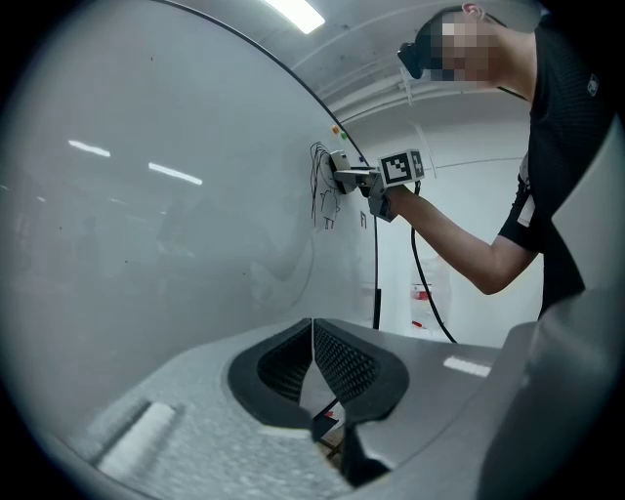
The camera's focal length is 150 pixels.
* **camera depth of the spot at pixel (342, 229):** 37.2 cm.
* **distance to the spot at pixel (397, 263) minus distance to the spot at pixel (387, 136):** -26.6 cm.
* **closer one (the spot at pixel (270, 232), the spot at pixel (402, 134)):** The spot at pixel (270, 232).
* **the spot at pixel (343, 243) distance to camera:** 36.9 cm.
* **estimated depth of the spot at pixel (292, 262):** 23.5 cm.
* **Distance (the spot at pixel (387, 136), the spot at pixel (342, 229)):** 172.4 cm.
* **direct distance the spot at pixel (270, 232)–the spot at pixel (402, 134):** 187.7 cm.
